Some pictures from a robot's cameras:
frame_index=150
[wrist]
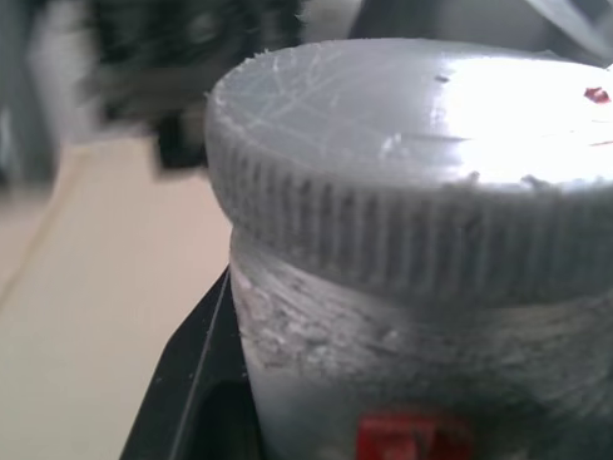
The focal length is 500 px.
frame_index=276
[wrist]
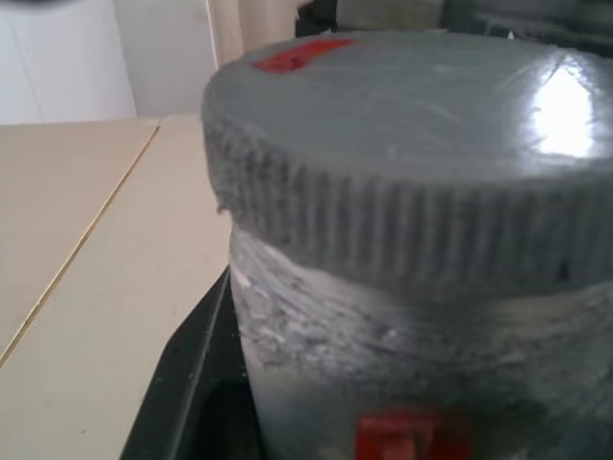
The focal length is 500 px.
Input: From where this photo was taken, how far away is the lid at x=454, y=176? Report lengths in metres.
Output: The depth at the lid at x=454, y=176 is 0.047 m.
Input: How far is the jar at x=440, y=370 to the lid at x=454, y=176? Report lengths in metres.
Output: The direct distance between the jar at x=440, y=370 and the lid at x=454, y=176 works out to 0.023 m.
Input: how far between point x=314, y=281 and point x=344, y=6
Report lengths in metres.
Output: The estimated distance from point x=344, y=6 to point x=314, y=281 is 0.056 m.
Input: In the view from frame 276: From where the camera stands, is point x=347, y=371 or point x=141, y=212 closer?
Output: Point x=347, y=371 and point x=141, y=212 differ in depth, and the closer of them is point x=347, y=371.
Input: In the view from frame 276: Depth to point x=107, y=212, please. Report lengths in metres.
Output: The depth of point x=107, y=212 is 0.483 m.
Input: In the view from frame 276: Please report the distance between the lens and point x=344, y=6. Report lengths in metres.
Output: The camera is separated from point x=344, y=6 by 0.087 m.
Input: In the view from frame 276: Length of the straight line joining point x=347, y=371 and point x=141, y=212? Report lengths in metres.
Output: Going straight from point x=347, y=371 to point x=141, y=212 covers 0.453 m.
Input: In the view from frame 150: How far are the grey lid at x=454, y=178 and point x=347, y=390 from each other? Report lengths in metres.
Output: The straight-line distance between the grey lid at x=454, y=178 and point x=347, y=390 is 0.026 m.
